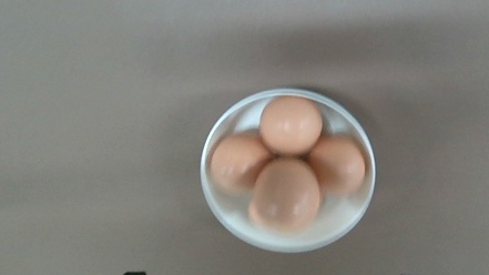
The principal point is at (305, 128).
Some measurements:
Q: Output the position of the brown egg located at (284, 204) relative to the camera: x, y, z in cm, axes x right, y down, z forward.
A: (-1.4, 5.2, 29.5)
